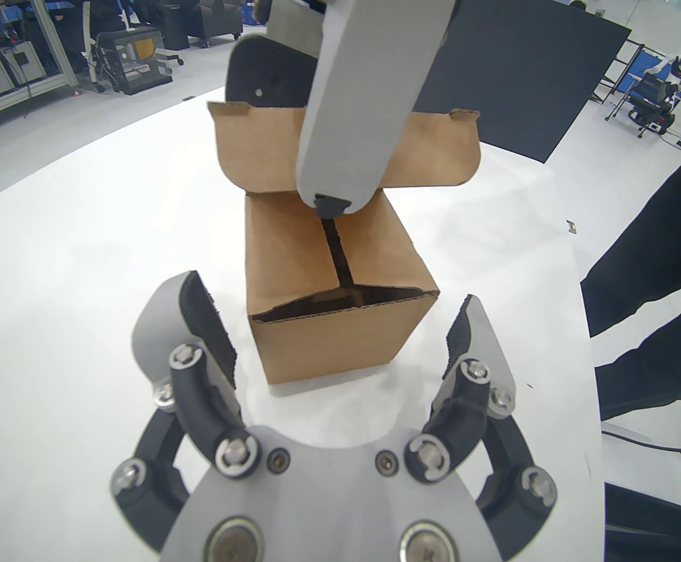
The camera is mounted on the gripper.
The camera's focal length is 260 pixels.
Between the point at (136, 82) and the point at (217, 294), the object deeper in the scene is the point at (136, 82).
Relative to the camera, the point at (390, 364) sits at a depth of 172 mm.
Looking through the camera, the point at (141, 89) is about 2204 mm away.
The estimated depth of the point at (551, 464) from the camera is 140 mm.
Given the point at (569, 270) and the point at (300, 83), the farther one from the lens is the point at (569, 270).
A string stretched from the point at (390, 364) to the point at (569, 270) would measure 223 mm.
